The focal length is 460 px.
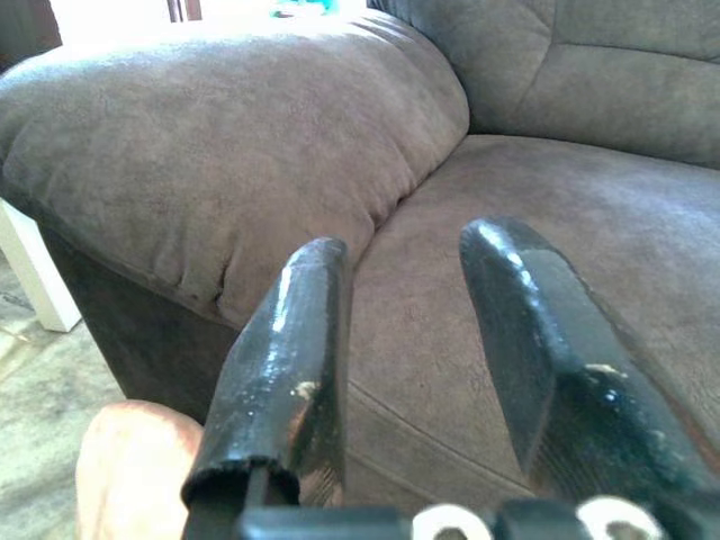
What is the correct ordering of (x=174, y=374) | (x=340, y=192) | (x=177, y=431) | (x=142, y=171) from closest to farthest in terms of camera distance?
(x=142, y=171), (x=340, y=192), (x=177, y=431), (x=174, y=374)

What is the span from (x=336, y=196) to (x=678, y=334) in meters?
0.25

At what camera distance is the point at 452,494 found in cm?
28.8

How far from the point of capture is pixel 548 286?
0.217 ft

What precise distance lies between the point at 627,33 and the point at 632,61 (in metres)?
0.04

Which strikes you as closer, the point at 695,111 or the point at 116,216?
the point at 116,216

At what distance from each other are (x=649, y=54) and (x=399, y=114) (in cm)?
37.1

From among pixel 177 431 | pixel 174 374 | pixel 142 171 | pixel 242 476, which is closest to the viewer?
pixel 242 476

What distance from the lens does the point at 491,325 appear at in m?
0.09

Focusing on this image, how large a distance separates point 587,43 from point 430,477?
576 mm

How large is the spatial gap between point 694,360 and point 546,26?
48.8cm

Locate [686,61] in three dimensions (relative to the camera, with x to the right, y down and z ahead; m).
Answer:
(0.409, -0.253, 0.559)

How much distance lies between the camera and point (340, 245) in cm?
8.7

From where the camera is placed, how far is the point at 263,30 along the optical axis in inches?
15.13

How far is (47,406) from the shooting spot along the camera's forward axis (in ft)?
2.50

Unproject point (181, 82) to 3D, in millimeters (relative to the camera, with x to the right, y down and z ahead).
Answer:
(-113, -115, 285)

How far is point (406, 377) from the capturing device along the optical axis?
29.8cm

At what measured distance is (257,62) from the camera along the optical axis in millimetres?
335

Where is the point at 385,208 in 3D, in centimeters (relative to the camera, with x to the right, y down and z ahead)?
(2.2, -4.7, 38.4)

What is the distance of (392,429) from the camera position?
29.4 cm

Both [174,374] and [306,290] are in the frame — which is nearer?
[306,290]

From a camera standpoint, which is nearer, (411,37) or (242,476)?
(242,476)

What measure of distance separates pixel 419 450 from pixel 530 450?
236 millimetres
